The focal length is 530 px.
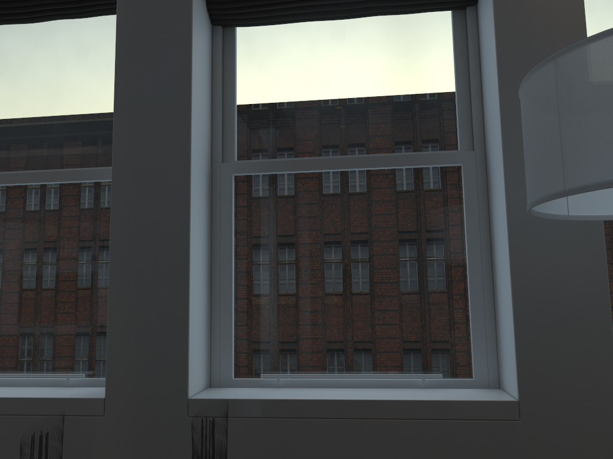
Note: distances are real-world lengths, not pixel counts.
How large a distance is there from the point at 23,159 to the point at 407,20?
2298 mm

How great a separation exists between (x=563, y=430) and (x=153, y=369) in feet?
5.86

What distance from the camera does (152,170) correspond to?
2.55m

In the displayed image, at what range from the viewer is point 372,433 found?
7.48ft

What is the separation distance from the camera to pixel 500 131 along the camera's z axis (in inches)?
94.0

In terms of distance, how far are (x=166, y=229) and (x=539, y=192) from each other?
5.55 ft

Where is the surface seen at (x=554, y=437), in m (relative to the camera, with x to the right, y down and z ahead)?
(1.02, 0.86, 2.19)

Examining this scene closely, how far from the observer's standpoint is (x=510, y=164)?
92.4 inches

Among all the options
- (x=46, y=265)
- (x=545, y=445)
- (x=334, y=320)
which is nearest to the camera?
(x=545, y=445)

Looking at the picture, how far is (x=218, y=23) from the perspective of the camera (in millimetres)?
2926

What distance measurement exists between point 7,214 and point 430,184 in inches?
91.8

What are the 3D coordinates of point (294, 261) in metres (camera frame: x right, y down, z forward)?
(-0.06, 0.17, 2.75)

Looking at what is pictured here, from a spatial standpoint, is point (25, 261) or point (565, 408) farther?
point (25, 261)

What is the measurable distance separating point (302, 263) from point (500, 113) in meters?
1.19

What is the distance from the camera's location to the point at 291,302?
273 cm

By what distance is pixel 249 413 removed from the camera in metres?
2.35

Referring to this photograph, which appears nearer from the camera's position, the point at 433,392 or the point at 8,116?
the point at 433,392

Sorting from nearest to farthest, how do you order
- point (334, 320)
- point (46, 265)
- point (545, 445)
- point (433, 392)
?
point (545, 445)
point (433, 392)
point (334, 320)
point (46, 265)

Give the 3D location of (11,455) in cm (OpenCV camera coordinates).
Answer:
(-137, 105, 246)

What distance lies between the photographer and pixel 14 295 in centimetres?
292

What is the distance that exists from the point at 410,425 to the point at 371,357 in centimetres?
45

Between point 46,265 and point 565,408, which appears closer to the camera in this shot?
point 565,408

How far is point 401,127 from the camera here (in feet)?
9.20
